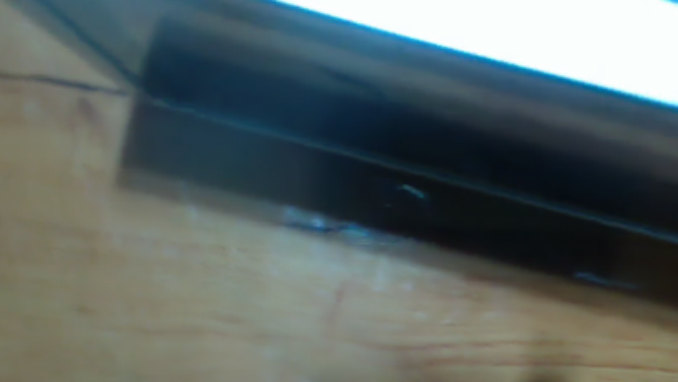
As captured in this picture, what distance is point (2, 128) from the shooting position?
448mm

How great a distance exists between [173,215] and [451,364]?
0.602 feet

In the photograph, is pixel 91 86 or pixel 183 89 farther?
pixel 91 86

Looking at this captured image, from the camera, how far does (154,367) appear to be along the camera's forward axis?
437mm

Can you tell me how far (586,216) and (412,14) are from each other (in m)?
0.297

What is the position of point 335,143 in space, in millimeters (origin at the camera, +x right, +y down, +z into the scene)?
(-2, -27, 434)

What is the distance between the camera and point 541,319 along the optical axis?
43.5 centimetres

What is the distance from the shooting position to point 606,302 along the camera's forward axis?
0.435 meters

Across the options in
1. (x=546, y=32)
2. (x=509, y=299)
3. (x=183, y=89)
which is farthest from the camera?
(x=509, y=299)

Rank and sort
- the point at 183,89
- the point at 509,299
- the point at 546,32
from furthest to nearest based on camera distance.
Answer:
the point at 509,299 > the point at 183,89 > the point at 546,32

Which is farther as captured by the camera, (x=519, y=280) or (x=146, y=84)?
(x=519, y=280)

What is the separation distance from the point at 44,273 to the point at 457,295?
239 millimetres

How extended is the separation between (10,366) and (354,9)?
1.159ft

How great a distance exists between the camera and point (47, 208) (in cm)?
44.4

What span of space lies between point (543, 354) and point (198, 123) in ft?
0.794

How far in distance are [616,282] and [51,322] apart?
0.329 meters

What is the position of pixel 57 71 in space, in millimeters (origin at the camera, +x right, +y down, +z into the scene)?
(-162, -69, 450)

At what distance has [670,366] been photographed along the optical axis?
1.418 ft

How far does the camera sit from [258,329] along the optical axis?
43.8 centimetres

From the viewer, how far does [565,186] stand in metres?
0.383

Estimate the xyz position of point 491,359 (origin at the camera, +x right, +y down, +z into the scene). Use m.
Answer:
(0.089, 0.098, 0.434)

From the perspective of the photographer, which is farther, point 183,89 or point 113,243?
point 113,243

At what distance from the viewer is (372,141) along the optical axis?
40.0cm
